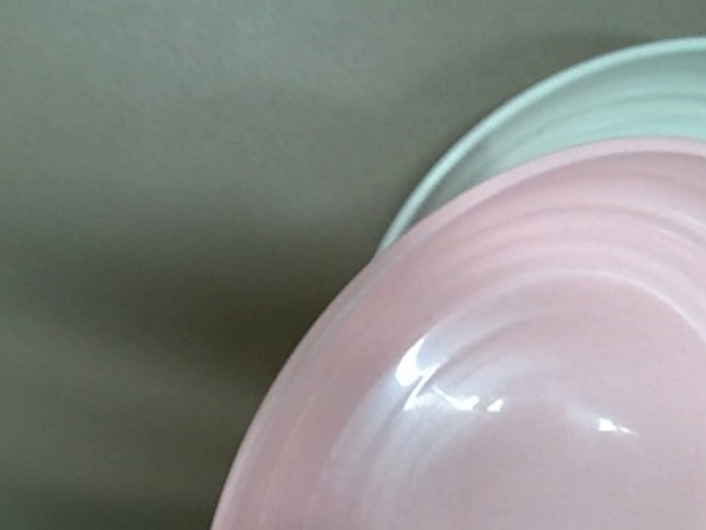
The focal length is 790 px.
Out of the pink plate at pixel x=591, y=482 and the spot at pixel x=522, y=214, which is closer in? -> The spot at pixel x=522, y=214
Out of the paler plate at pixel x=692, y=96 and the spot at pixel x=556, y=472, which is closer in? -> The spot at pixel x=556, y=472
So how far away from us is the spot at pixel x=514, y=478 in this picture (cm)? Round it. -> 17 centimetres
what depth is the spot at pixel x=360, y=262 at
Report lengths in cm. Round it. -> 25 centimetres
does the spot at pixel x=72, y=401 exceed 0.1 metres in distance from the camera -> Yes
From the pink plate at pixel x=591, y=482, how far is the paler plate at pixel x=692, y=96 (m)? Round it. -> 0.10 metres
